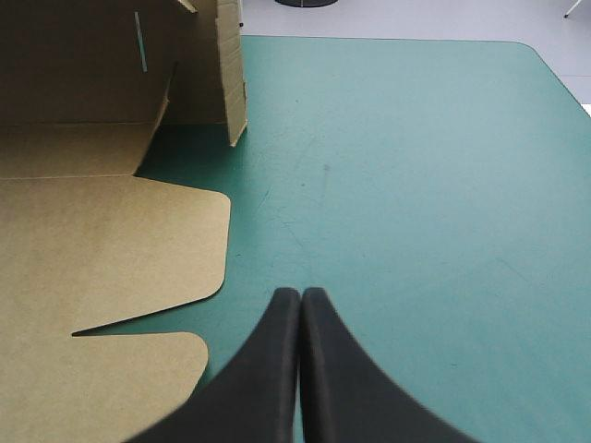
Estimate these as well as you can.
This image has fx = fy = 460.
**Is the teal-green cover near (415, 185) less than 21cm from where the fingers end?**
nope

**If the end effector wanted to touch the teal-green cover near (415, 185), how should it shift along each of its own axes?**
right: 11.5cm; down: 7.0cm; forward: 31.7cm

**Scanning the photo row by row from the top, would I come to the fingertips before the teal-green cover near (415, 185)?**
nope

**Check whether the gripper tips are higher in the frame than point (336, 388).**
yep

